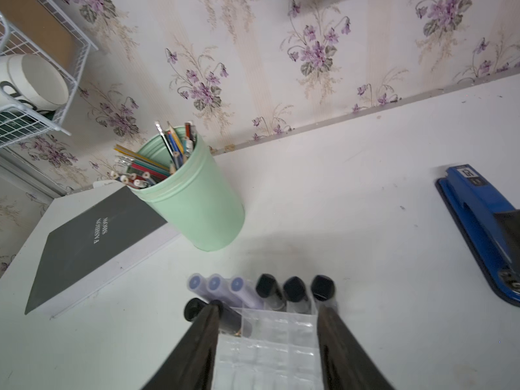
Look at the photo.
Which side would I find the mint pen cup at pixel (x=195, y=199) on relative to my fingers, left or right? Left
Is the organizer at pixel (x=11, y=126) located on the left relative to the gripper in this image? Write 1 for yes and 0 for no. 1
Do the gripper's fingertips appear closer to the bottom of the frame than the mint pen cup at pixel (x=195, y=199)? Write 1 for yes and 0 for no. 1
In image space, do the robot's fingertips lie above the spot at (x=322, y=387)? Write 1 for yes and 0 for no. 1
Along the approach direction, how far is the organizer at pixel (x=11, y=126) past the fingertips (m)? Approximately 0.230 m
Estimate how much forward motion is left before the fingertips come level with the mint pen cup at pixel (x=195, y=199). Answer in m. Approximately 0.180 m
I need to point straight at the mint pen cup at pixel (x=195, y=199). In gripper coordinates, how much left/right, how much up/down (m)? 0.088 m left, 0.041 m down
